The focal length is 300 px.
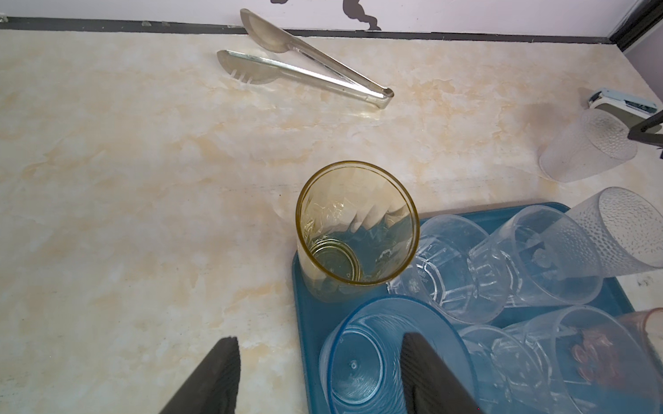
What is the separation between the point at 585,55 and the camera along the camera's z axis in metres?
0.563

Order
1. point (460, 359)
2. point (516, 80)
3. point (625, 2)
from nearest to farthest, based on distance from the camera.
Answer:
1. point (460, 359)
2. point (516, 80)
3. point (625, 2)

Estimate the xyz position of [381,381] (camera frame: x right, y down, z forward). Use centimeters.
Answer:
(4.5, 15.1, 29.2)

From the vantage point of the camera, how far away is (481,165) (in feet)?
1.372

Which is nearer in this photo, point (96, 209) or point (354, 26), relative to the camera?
point (96, 209)

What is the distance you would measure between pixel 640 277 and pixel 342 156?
1.305 feet

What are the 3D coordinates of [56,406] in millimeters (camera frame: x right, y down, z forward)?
(-223, 151, 241)

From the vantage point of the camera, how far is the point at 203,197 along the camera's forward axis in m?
0.328

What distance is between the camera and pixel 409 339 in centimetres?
9.7

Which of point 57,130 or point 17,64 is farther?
point 17,64

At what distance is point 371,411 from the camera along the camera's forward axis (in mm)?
282

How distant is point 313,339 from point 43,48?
483mm

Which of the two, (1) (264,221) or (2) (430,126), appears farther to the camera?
(2) (430,126)

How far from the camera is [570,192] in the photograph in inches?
16.85

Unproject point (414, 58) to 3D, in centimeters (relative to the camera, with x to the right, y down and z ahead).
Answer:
(13.4, -22.7, 47.7)

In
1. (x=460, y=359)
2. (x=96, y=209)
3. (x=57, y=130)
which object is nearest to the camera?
(x=460, y=359)

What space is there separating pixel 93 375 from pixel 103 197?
0.159m

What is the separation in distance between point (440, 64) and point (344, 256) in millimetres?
349

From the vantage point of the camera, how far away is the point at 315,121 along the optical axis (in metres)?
0.396

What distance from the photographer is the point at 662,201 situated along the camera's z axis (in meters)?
0.451

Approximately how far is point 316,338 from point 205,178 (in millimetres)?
203

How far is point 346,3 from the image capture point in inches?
18.55

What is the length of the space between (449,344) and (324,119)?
298 millimetres
